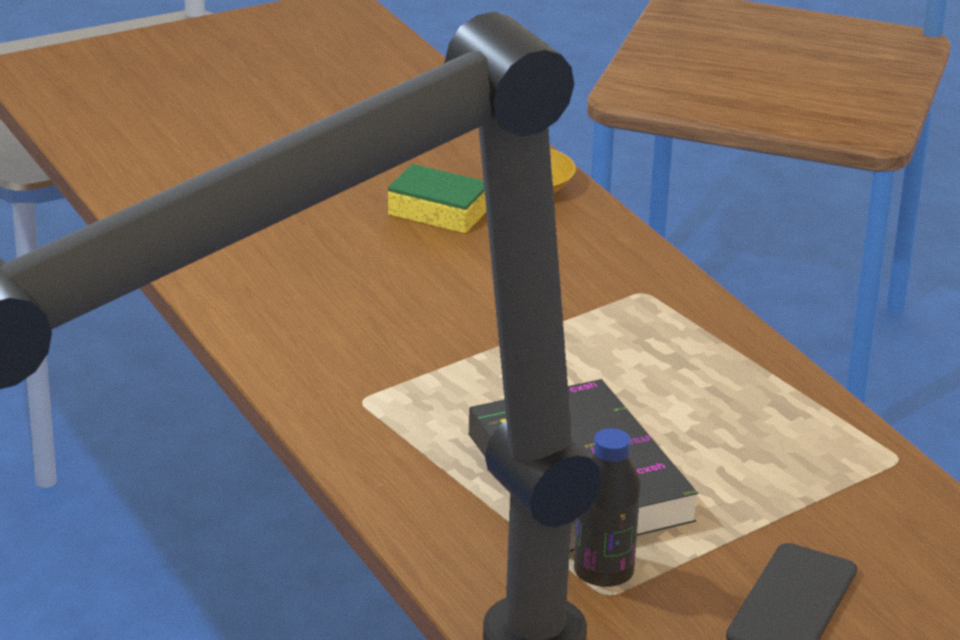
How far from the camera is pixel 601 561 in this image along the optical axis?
207.6cm

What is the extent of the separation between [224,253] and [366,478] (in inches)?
17.18

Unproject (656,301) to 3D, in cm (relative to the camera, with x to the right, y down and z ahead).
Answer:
(18.1, -1.9, 249.9)

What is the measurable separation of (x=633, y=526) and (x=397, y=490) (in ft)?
0.809

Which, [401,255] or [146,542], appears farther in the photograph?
[146,542]

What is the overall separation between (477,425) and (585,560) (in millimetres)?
222

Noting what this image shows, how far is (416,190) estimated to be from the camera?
103.05 inches

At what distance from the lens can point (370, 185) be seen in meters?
2.699

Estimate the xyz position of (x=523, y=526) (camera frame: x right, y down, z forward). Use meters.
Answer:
(0.034, 0.163, 1.918)

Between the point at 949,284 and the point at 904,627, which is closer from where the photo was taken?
the point at 904,627

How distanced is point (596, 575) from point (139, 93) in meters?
1.058

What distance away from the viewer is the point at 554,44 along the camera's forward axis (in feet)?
14.758

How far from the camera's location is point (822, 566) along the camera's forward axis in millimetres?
2111

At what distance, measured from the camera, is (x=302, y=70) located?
2943 millimetres

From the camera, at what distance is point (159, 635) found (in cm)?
300.4

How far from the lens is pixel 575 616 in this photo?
200.0 cm
